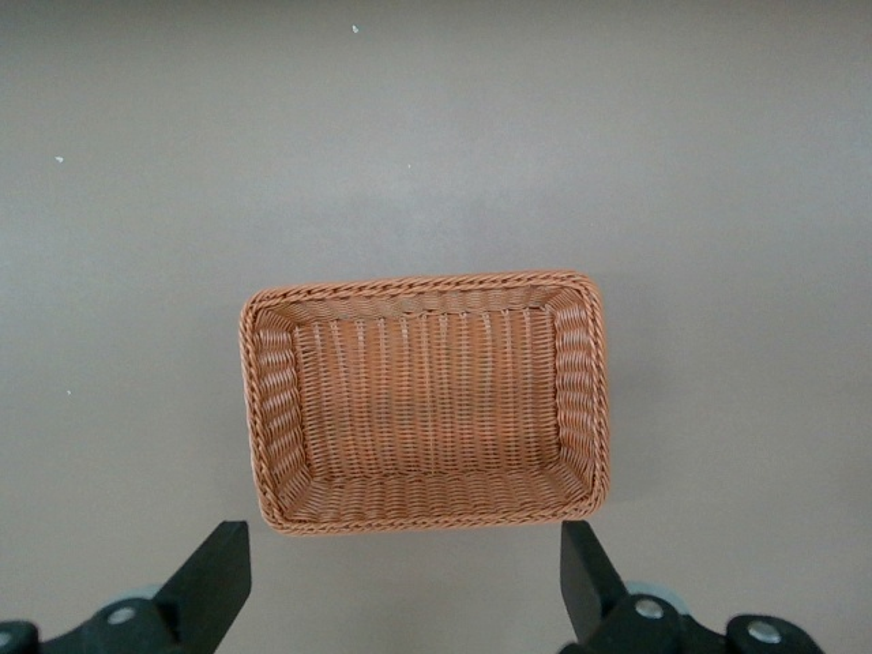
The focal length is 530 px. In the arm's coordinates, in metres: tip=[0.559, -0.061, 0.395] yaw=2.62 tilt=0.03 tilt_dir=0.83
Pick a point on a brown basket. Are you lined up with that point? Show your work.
Brown basket: at (418, 402)
Going straight down, the gripper lands at: (433, 347)
Error right in the picture ~ -0.017 m
Error up in the picture ~ -0.058 m
Picture right, in the arm's axes = (cos(yaw), sin(yaw)) = (cos(2.62), sin(2.62)) = (-0.867, 0.498)
Picture up, in the arm's axes = (-sin(yaw), cos(yaw)) = (-0.498, -0.867)
Move = error right * picture right + error up * picture up = -0.017 * (-0.867, 0.498) + (-0.058) * (-0.498, -0.867) = (0.044, 0.042) m
New position = tip + move = (0.559, -0.061) + (0.044, 0.042) = (0.603, -0.019) m
Length of the move = sqrt(0.044**2 + 0.042**2) = 0.061 m
Lined up (within 0.02 m)? 0.061 >= 0.02, so no
